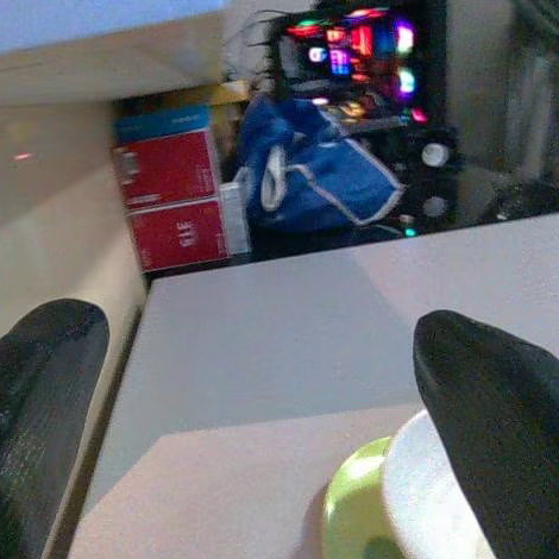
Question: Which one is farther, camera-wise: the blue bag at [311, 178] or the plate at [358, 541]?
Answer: The blue bag.

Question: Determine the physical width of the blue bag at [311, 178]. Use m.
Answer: 0.257 metres.

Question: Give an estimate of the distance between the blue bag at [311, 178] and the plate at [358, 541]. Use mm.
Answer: 618 millimetres.

